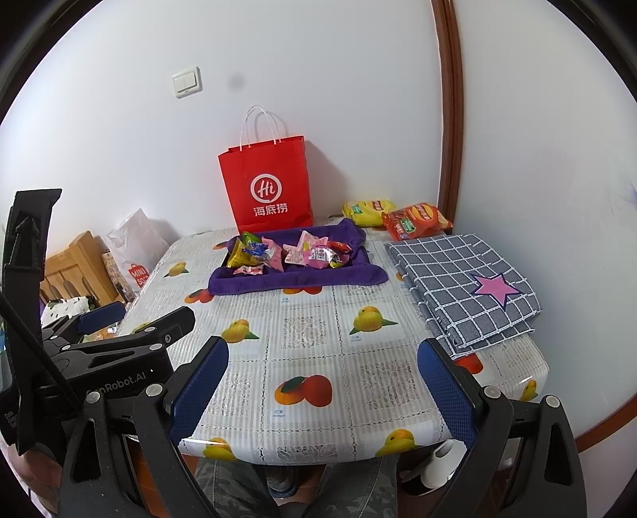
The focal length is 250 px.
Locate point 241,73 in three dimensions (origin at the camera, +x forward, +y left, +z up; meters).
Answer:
(0.499, 0.234, 0.560)

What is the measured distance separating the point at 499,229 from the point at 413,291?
0.357 metres

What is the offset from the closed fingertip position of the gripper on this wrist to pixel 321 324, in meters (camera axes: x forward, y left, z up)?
(0.303, 0.006, -0.057)

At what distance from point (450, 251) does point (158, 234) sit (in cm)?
91.8

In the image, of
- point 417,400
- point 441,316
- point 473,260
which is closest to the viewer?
point 417,400

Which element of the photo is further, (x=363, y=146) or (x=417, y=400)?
(x=363, y=146)

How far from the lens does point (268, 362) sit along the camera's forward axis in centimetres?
37.1

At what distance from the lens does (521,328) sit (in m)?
0.342

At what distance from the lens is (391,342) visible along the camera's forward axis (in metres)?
0.382

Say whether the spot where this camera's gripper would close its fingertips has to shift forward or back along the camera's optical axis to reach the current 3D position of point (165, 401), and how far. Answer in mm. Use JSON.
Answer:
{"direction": "back", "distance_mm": 67}

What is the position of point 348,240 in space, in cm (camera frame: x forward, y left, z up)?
(62.2, -6.5, 8.0)

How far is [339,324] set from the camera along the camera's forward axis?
1.413 feet

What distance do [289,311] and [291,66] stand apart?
651 mm

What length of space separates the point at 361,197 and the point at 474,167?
1.282ft

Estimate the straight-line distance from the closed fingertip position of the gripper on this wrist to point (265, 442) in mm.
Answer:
243

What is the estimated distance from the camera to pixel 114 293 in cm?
75.5

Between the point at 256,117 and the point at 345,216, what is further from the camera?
the point at 345,216

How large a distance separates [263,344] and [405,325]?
24.8cm

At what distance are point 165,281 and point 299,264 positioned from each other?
39.0 cm

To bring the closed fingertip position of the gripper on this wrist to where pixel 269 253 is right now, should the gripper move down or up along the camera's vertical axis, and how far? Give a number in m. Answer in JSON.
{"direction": "up", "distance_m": 0.078}

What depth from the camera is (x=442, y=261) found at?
0.510 metres

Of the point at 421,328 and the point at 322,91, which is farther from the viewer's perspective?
the point at 322,91

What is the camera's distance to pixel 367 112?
0.613 meters

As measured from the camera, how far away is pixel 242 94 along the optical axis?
1.780 feet

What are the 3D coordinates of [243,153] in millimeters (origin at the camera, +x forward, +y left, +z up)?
(556, 205, 303)

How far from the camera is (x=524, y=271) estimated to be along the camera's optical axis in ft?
1.506

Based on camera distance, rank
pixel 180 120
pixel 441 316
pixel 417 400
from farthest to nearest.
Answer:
pixel 180 120 > pixel 441 316 > pixel 417 400
